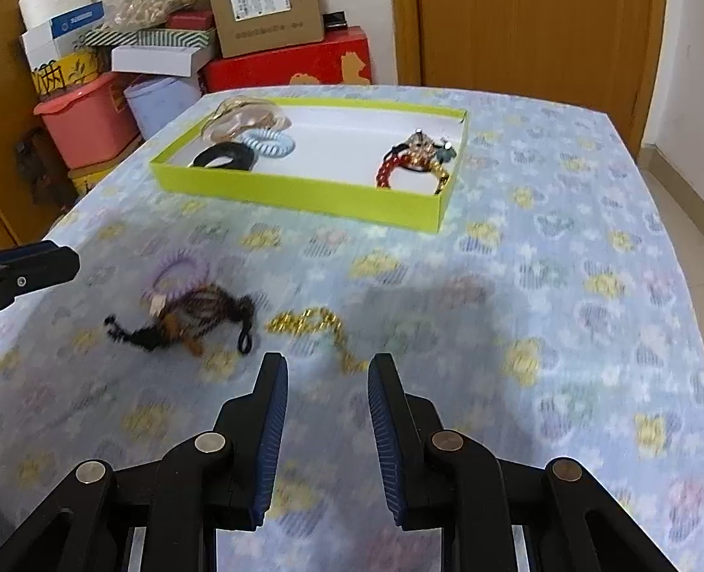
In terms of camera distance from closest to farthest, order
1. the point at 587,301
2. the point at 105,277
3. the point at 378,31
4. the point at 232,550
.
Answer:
the point at 232,550
the point at 587,301
the point at 105,277
the point at 378,31

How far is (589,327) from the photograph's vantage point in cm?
21.2

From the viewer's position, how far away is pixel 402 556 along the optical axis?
0.471 ft

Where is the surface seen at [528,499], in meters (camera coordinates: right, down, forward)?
(0.035, 0.042, 0.065)

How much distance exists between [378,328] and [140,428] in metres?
0.15

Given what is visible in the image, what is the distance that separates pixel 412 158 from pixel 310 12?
2.162 feet

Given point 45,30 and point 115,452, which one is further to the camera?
point 45,30

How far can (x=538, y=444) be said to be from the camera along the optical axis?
171 mm

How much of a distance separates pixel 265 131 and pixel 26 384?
327 mm

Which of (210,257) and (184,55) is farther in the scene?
(184,55)

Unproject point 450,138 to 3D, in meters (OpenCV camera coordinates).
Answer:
(0.098, -0.143, 0.364)

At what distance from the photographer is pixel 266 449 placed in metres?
0.09

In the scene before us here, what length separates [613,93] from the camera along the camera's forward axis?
98.1 cm

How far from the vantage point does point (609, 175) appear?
1.034 feet

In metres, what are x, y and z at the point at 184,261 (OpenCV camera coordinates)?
(-0.127, -0.018, 0.283)

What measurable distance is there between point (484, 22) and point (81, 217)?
1028 mm

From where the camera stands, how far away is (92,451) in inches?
7.09

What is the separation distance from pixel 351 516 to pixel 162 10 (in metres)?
0.94

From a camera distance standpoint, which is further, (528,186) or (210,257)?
(528,186)

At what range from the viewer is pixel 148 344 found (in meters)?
0.22

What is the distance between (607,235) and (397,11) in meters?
0.90

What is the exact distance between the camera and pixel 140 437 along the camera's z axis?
188 millimetres

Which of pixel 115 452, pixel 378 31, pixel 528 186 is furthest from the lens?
pixel 378 31
